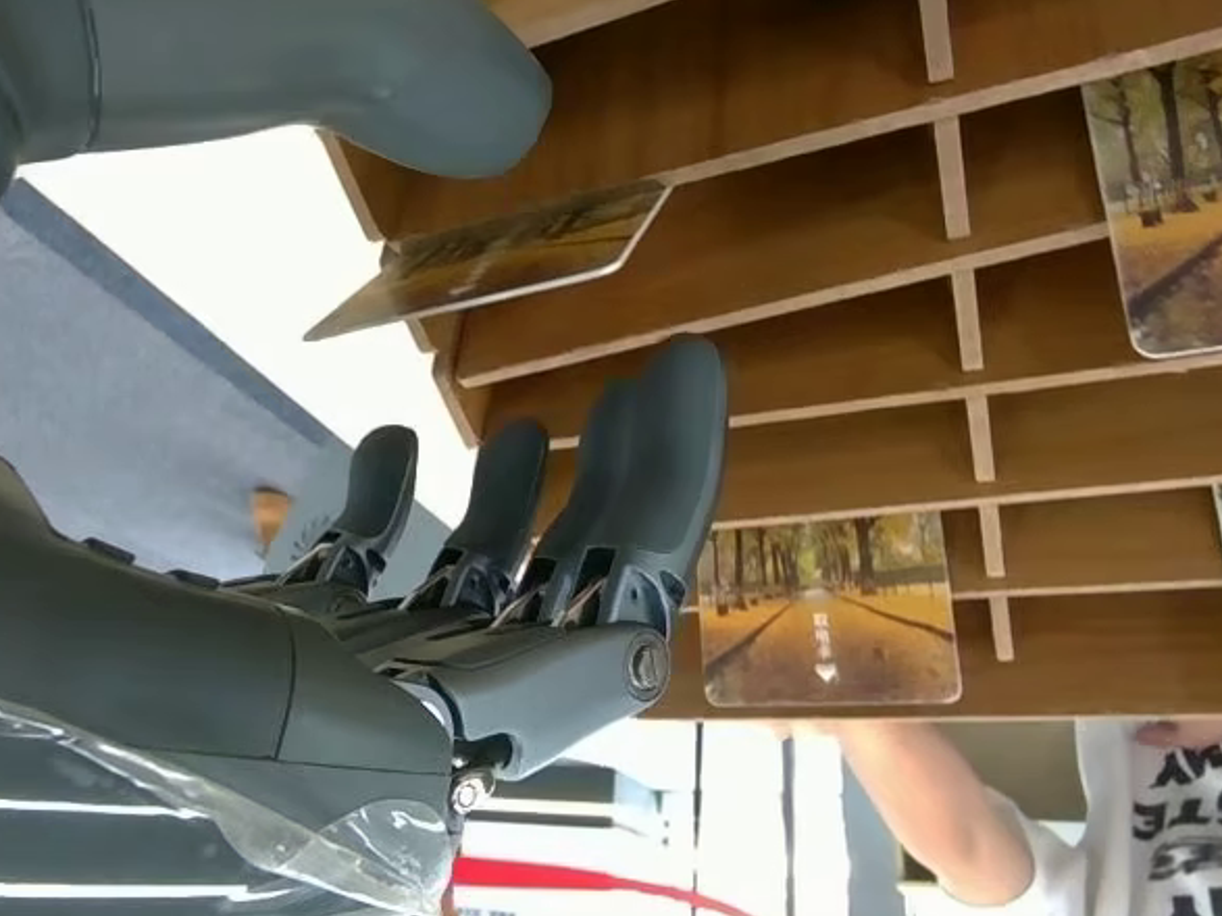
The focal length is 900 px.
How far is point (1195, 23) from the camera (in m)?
0.120
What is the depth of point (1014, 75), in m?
0.128
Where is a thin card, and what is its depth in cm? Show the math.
Location: (827, 598)
Edge pixels: (702, 626), (949, 606)
Size in pixels = sqrt((949 - 702)^2 + (626 - 606)^2) = 248 px
Real size ≈ 5.2 cm
Distance from the camera = focal length * real size / size in pixels = 900 * 5.2 / 248 = 18.9 cm
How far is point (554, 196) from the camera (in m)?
0.158
